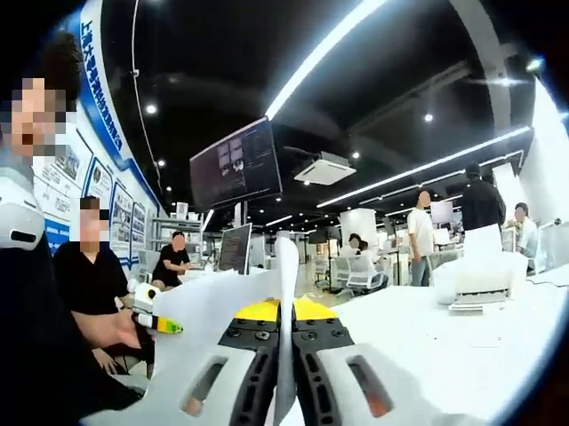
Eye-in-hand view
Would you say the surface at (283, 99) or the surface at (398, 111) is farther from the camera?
The surface at (398, 111)
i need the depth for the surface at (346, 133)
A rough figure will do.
2.9 m
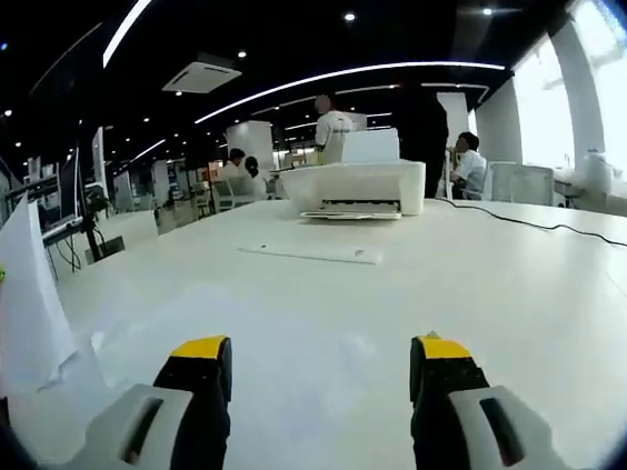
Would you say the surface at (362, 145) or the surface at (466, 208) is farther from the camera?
The surface at (362, 145)
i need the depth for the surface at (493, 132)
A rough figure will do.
3.7 m
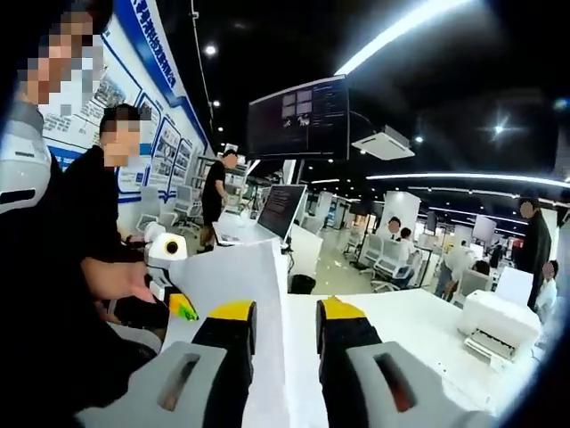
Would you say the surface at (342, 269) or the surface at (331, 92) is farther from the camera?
The surface at (342, 269)
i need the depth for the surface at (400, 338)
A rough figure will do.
0.4 m
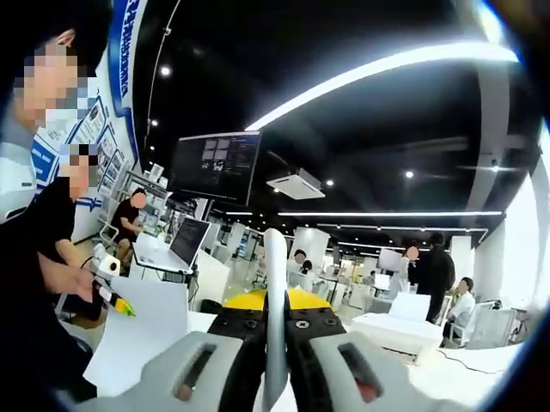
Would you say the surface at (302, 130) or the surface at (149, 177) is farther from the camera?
The surface at (149, 177)
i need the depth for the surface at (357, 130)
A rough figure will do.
2.2 m
